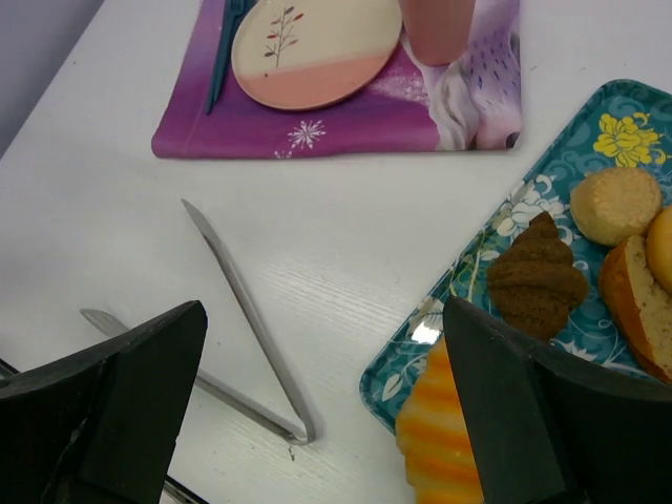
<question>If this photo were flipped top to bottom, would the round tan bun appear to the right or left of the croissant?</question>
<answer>Right</answer>
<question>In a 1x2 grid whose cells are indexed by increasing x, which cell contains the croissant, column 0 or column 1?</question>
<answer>Column 1</answer>
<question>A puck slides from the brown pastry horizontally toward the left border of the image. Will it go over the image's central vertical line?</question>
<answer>Yes</answer>
